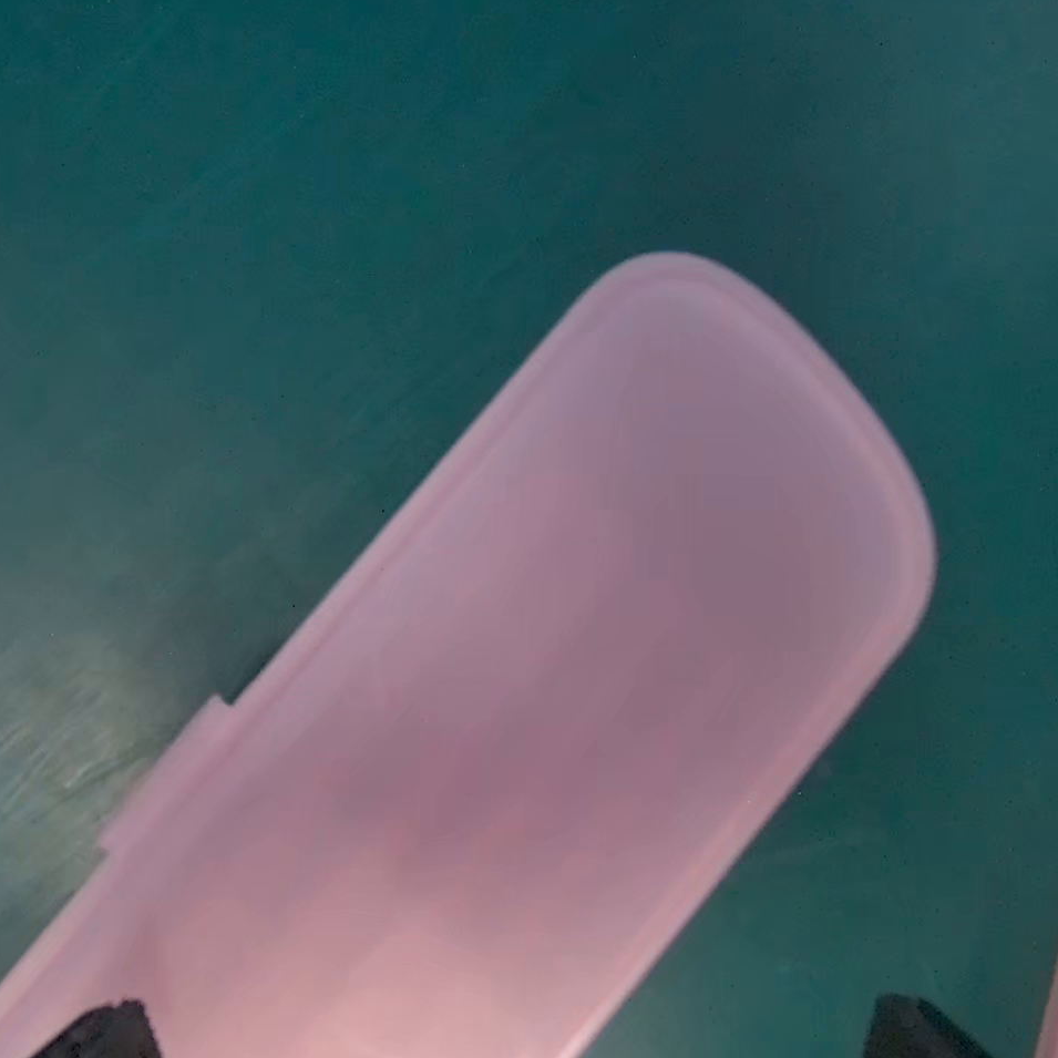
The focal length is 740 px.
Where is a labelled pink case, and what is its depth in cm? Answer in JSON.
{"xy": [419, 848], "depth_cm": 12.5}
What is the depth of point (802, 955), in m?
0.139
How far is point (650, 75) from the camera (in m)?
0.121
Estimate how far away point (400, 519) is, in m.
0.119
